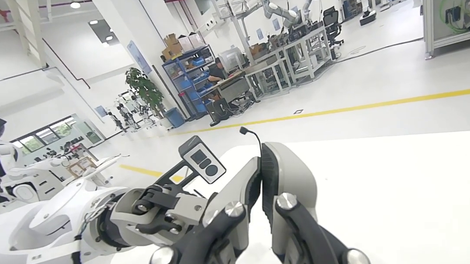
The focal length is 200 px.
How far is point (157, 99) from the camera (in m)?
4.86
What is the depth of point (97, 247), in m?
0.21
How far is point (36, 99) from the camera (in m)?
5.30
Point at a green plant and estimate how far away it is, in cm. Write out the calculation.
Position in the image: (139, 84)
Opposite edges: (126, 72), (161, 102)
Size in pixels = sqrt((161 - 126)^2 + (102 - 72)^2) = 46 px
Real size ≈ 106.9 cm
Distance from the camera = focal length * real size / size in pixels = 200 * 106.9 / 46 = 464.8 cm
